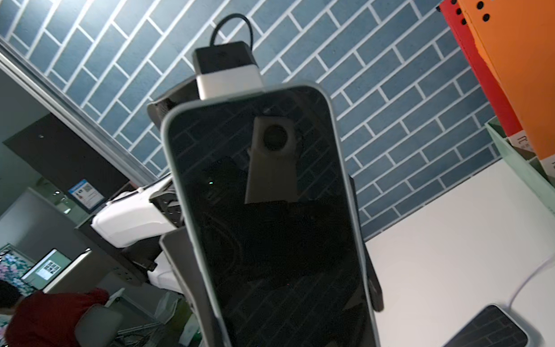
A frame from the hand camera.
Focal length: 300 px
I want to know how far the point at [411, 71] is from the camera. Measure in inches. 22.1 in.
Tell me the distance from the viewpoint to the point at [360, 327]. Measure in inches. 5.1 in.
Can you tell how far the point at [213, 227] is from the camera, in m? 0.129 m.
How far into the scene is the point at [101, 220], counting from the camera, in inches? 17.7 in.
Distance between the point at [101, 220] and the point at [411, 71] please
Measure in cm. 55.8 cm.
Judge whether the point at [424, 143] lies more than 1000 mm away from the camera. No.
